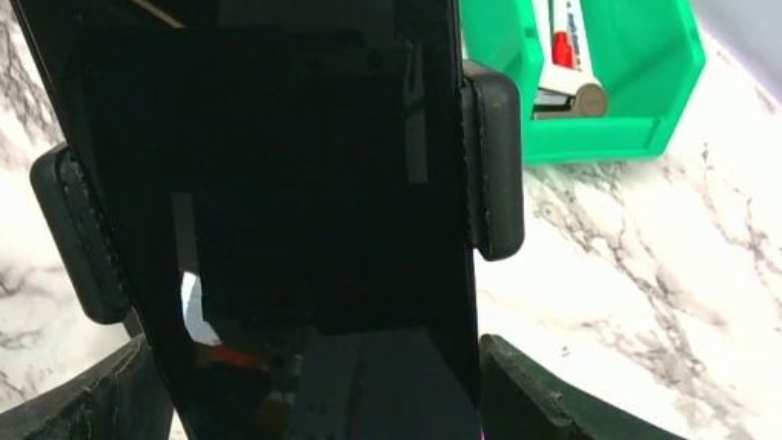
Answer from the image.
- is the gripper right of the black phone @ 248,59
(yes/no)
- Yes
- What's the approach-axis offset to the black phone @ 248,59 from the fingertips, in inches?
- 0.4 inches
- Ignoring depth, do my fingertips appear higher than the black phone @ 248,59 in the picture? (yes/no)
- No
